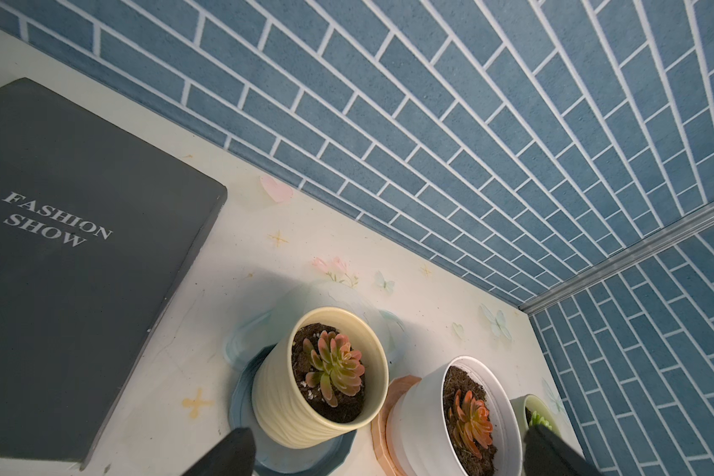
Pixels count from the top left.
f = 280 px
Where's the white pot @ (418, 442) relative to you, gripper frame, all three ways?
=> Shift 29 millimetres to the right, 195 millimetres down and 121 millimetres forward.
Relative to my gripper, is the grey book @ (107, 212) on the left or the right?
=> The answer is left.
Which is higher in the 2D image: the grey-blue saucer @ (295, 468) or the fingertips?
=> In the 2D image, the fingertips appear higher than the grey-blue saucer @ (295, 468).
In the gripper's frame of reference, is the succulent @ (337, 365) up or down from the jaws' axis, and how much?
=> The up/down move of the end effector in its own frame that lines it up with the succulent @ (337, 365) is 102 millimetres down.
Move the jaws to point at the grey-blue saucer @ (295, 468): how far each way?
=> Correction is 93 millimetres to the left and 202 millimetres down.
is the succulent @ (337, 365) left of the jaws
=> yes
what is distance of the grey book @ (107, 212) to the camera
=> Its depth is about 258 millimetres.
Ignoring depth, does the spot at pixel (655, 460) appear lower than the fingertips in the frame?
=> Yes.
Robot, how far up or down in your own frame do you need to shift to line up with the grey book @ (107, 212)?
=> Roughly 13 millimetres up.
